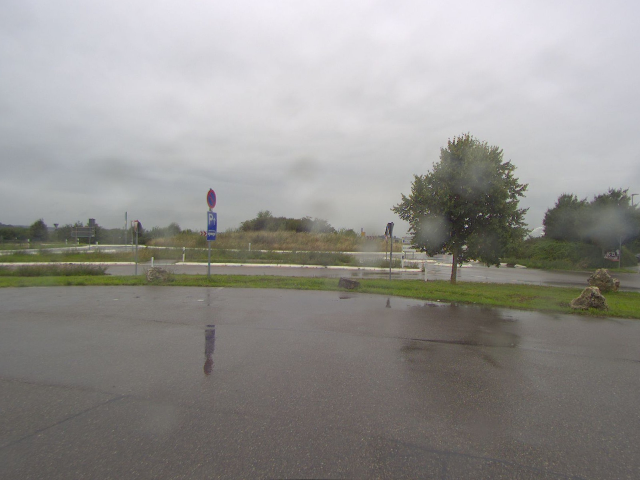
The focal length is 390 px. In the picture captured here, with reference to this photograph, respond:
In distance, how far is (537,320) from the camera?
25.5 feet

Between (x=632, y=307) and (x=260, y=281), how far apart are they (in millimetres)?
9709

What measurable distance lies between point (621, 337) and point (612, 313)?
2957mm

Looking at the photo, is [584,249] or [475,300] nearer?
[475,300]

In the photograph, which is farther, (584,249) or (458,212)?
(584,249)

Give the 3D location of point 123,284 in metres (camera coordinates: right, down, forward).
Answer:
(-5.43, 1.18, 10.70)

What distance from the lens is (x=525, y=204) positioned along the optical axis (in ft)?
49.0

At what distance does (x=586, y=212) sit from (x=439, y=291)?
2918 centimetres

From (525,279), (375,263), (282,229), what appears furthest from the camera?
(282,229)

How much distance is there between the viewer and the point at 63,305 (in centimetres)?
750

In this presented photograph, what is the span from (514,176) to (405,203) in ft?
13.5

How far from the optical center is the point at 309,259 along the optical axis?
29827mm

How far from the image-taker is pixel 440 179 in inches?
600

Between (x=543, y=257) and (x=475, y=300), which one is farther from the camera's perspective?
(x=543, y=257)

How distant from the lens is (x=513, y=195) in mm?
15561

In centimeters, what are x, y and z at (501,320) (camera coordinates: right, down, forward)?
(652, 280, 1434)

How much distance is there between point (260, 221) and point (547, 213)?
4052 cm

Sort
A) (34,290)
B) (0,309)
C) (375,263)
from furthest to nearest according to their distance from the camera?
(375,263) → (34,290) → (0,309)

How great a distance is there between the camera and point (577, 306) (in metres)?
9.34

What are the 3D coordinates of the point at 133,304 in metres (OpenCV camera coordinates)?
(-3.74, 1.24, 7.78)

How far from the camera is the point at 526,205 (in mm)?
14936

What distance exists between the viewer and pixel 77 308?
7214mm

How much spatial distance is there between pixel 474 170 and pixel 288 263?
17838 mm
